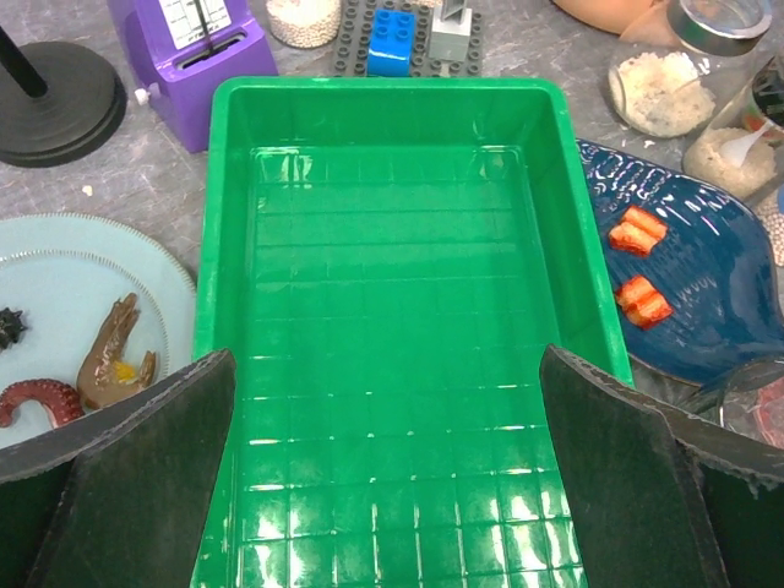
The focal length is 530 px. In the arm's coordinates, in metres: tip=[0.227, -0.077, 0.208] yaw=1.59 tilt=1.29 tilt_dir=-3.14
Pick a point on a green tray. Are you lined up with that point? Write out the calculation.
Green tray: at (403, 256)
Going straight down, the gripper lands at: (373, 455)
Gap right in the picture ≈ 0.021 m
Gap up in the picture ≈ 0.139 m
Picture right, in the arm's axes = (cos(yaw), sin(yaw)) = (cos(1.59), sin(1.59)) = (-0.019, 1.000)
Picture up, in the arm's axes = (-sin(yaw), cos(yaw)) = (-1.000, -0.019)
Move = gap right × picture right + gap up × picture up = 0.021 × (-0.019, 1.000) + 0.139 × (-1.000, -0.019) = (-0.139, 0.018) m
Target = tip + move = (0.227, -0.077) + (-0.139, 0.018) = (0.088, -0.059) m
Length of the move = √((-0.139)² + 0.018²) = 0.140 m
Lined up (within 0.02 m)? 0.140 ≥ 0.02, so no
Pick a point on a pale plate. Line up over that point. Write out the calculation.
Pale plate: at (49, 266)
Going straight down, the gripper lands at: (373, 455)
Gap right in the picture ≈ -0.220 m
Gap up in the picture ≈ 0.120 m
Picture right, in the arm's axes = (cos(yaw), sin(yaw)) = (cos(1.59), sin(1.59)) = (-0.019, 1.000)
Picture up, in the arm's axes = (-sin(yaw), cos(yaw)) = (-1.000, -0.019)
Move = gap right × picture right + gap up × picture up = -0.220 × (-0.019, 1.000) + 0.120 × (-1.000, -0.019) = (-0.116, -0.222) m
Target = tip + move = (0.227, -0.077) + (-0.116, -0.222) = (0.111, -0.299) m
Length of the move = √((-0.116)² + (-0.222)²) = 0.250 m
Already lined up (within 0.02 m)? 0.250 ≥ 0.02, so no
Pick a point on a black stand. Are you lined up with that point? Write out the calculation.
Black stand: at (45, 97)
Going straight down, the gripper lands at: (373, 455)
Gap right in the picture ≈ -0.251 m
Gap up in the picture ≈ 0.257 m
Picture right, in the arm's axes = (cos(yaw), sin(yaw)) = (cos(1.59), sin(1.59)) = (-0.019, 1.000)
Picture up, in the arm's axes = (-sin(yaw), cos(yaw)) = (-1.000, -0.019)
Move = gap right × picture right + gap up × picture up = -0.251 × (-0.019, 1.000) + 0.257 × (-1.000, -0.019) = (-0.252, -0.256) m
Target = tip + move = (0.227, -0.077) + (-0.252, -0.256) = (-0.025, -0.333) m
Length of the move = √((-0.252)² + (-0.256)²) = 0.359 m
Lined up (within 0.02 m)? 0.359 ≥ 0.02, so no
